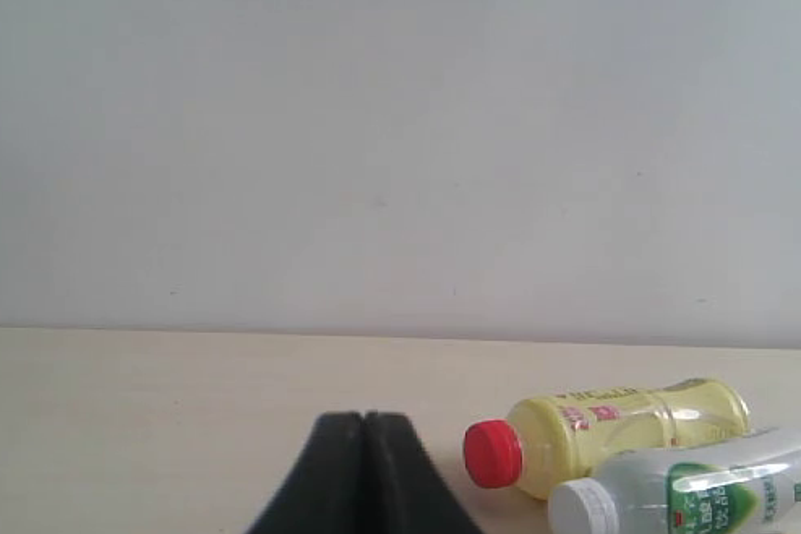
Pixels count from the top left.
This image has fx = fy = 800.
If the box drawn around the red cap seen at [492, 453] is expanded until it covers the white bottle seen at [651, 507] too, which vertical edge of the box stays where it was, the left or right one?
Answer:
Left.
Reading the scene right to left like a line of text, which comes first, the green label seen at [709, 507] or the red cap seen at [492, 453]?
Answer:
The green label.
